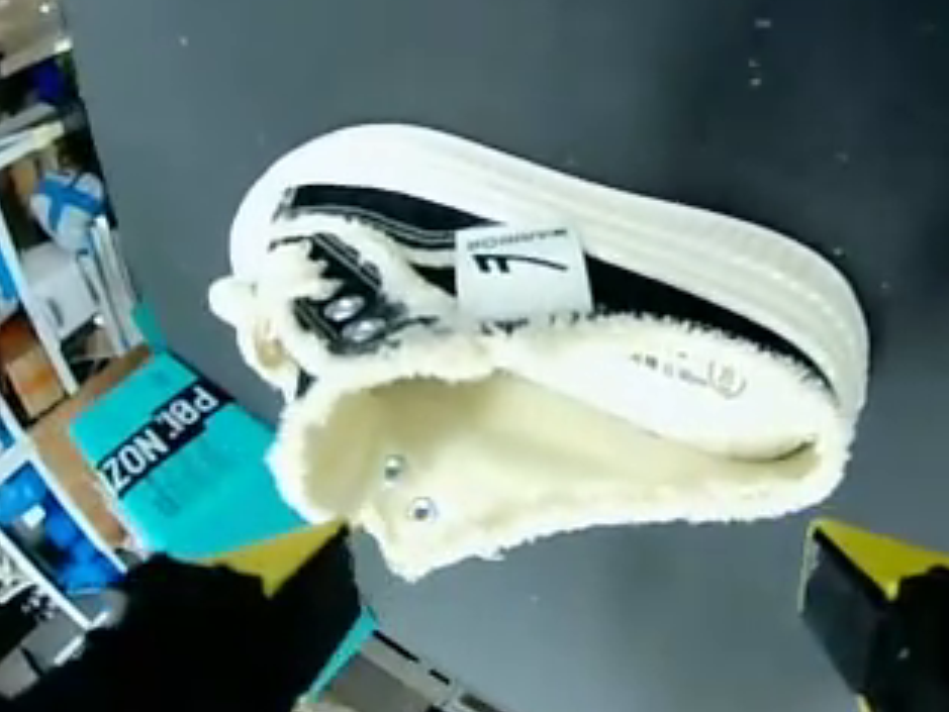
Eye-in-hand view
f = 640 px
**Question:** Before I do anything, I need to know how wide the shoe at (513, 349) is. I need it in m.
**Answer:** 0.12 m

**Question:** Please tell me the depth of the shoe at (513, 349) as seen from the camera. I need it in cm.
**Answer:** 15 cm

